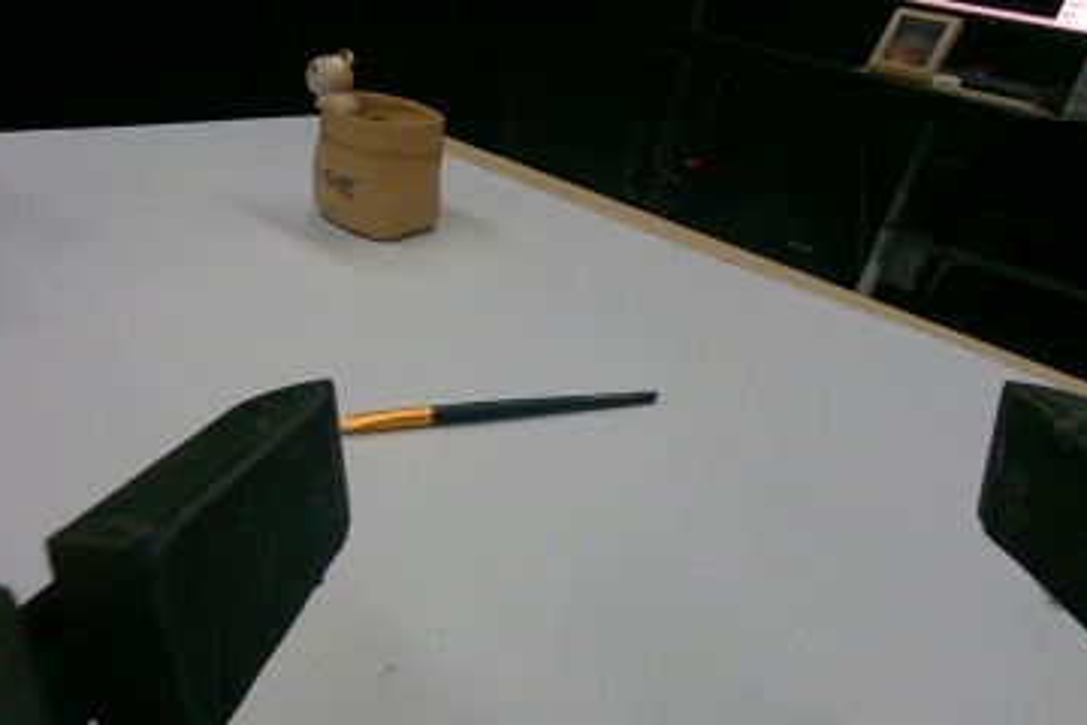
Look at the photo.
Suppose a camera move to centre the pen holder at (378, 158) is too large. Which side of centre will the pen holder at (378, 158) end up on, right or left? -> right
Nudging the pen holder at (378, 158) so it sits further from the image's vertical centre line means moving it which way, left or right? -> left
